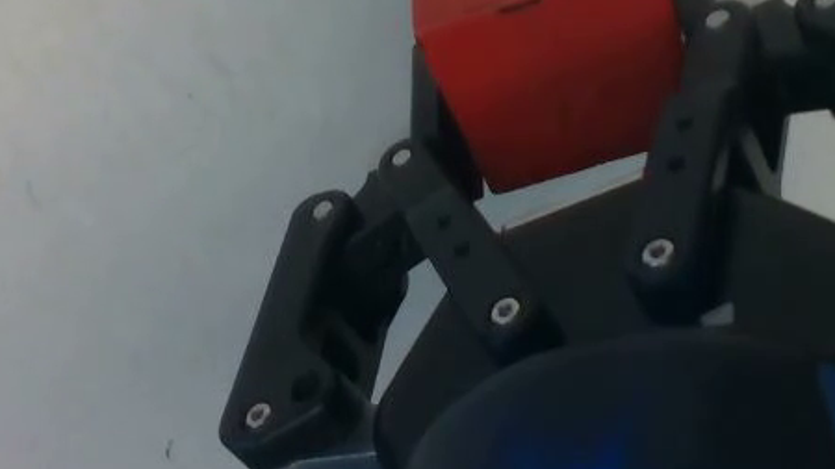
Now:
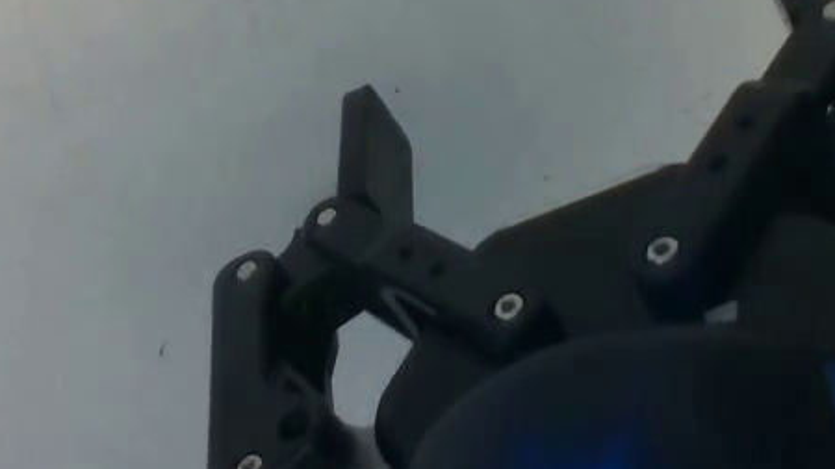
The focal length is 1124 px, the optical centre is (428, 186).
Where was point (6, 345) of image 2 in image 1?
[7, 447]
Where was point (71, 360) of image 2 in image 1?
[76, 460]
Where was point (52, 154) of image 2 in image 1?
[35, 248]
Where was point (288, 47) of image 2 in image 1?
[274, 125]
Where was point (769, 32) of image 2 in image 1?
hidden
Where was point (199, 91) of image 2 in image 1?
[183, 176]
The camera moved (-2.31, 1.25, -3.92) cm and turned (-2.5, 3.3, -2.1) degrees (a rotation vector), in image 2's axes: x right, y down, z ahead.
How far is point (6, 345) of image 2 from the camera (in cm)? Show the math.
Match in image 1: (7, 447)
Lens distortion: small
Without the rotation = (7, 447) rotated by (2.5, -3.3, 2.1) degrees = (-73, 384)
Disparity in x = -73 - 6 = -79 px
Pixels from centre = -73 - 428 = -501 px
Depth = (focal length * move right - pixels from centre * move ahead) / disparity = (1124 * (-2.31) - (-501) * (-3.92)) / (-79) = (-2596.44 - 1963.92) / (-79) = -4560.36 / (-79) = 57.7 cm
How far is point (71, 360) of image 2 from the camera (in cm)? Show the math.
Match in image 1: (76, 460)
Lens distortion: small
Without the rotation = (76, 460) rotated by (2.5, -3.3, 2.1) degrees = (-2, 399)
Disparity in x = -2 - 71 = -73 px
Pixels from centre = -2 - 428 = -430 px
Depth = (focal length * move right - pixels from centre * move ahead) / disparity = (1124 * (-2.31) - (-430) * (-3.92)) / (-73) = (-2596.44 - 1685.6) / (-73) = -4282.04 / (-73) = 58.7 cm
